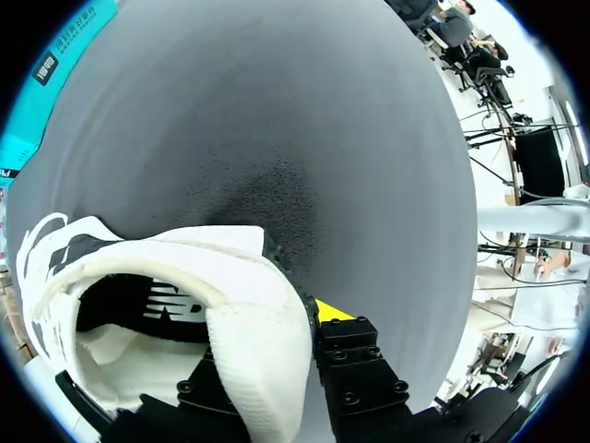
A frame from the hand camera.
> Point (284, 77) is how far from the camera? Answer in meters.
0.140 m
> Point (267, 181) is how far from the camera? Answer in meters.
0.139 m
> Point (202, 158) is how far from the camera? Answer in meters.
0.128 m
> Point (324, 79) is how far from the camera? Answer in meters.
0.148 m
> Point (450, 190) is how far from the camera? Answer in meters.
0.188 m
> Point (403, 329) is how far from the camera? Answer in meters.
0.175 m
